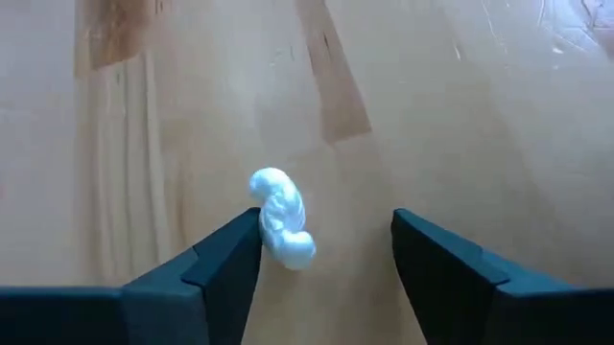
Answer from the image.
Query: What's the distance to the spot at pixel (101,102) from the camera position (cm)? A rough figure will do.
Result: 14 cm.
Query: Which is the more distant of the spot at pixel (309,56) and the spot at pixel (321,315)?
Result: The spot at pixel (309,56).
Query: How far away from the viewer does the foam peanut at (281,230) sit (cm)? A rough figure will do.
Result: 10 cm.
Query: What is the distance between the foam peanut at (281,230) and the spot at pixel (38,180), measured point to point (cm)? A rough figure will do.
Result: 11 cm.
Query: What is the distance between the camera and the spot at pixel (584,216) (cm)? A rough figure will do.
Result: 10 cm.
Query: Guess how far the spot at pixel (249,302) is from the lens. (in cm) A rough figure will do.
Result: 9 cm.
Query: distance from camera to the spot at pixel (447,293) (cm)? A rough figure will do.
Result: 7 cm.
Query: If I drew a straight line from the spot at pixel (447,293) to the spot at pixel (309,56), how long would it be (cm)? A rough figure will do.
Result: 10 cm.
